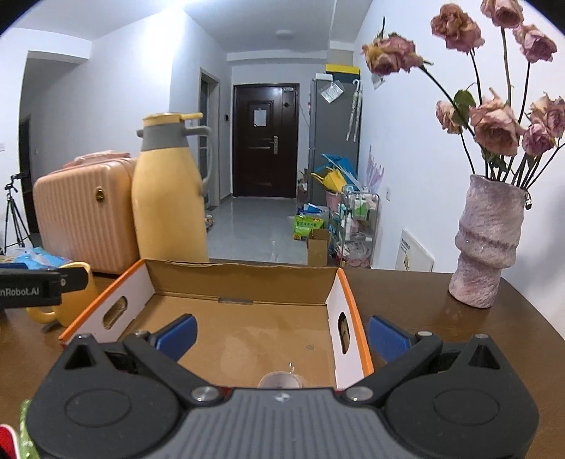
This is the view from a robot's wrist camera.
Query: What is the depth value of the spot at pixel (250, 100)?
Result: 13.4 ft
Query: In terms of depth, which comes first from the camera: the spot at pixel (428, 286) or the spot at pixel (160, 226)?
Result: The spot at pixel (160, 226)
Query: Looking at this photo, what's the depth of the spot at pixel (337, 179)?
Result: 8.2 ft
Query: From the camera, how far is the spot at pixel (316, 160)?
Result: 9.2 ft
